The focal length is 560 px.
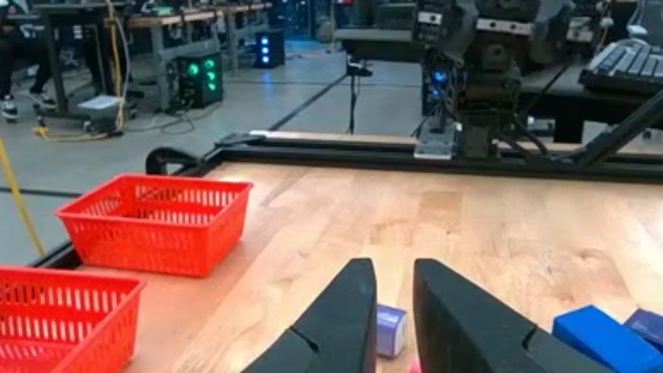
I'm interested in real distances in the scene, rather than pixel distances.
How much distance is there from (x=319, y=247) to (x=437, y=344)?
46.6 cm

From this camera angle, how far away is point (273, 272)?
0.51 m

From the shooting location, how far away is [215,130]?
3.78m

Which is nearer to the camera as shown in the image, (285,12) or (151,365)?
(151,365)

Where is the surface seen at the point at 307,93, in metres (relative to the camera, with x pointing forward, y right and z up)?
(4.686, -0.201, 0.789)

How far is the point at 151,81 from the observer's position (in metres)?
4.55

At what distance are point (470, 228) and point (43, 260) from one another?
41.1 cm

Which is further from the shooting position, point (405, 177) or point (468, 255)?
point (405, 177)

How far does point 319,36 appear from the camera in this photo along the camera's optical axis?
5.12 metres

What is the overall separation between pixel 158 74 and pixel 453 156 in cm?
385.9

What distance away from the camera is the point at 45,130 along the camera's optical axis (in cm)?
396.4

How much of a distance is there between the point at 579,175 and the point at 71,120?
4.16 metres

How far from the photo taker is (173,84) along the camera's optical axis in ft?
14.51

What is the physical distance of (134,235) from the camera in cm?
48.5

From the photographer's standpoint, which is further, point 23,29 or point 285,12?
point 285,12

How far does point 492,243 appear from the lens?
0.55 metres

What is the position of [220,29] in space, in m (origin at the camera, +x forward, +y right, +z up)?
(5.091, -1.021, 1.440)

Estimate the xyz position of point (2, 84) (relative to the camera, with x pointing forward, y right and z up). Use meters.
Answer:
(4.252, -2.519, 0.782)

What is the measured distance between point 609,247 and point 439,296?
1.697 feet

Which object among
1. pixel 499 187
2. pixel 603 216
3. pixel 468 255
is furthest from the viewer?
pixel 499 187

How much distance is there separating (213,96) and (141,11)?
0.86 m

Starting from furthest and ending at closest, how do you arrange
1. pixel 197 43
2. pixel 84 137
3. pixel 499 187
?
pixel 197 43 → pixel 84 137 → pixel 499 187

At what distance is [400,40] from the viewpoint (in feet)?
3.79
